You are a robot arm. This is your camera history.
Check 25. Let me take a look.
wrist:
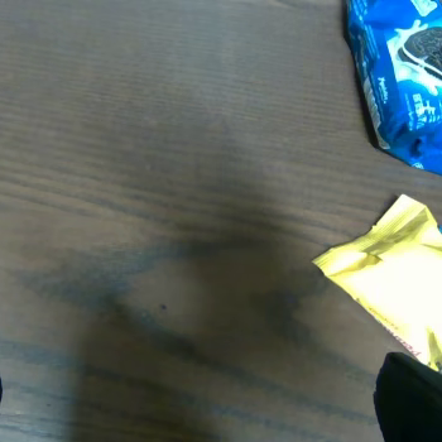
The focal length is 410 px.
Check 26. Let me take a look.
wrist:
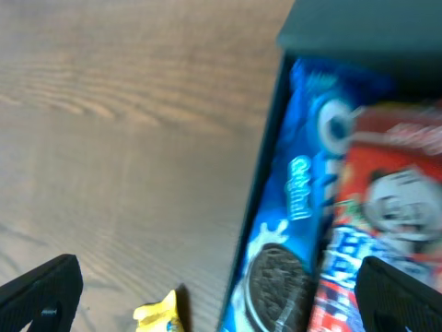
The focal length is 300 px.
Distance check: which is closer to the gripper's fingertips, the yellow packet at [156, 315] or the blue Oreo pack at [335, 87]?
the blue Oreo pack

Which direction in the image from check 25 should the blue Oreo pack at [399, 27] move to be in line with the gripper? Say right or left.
left

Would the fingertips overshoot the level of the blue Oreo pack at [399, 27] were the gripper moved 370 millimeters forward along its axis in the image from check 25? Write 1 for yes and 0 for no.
1

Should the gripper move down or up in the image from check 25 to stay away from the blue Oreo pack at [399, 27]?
down

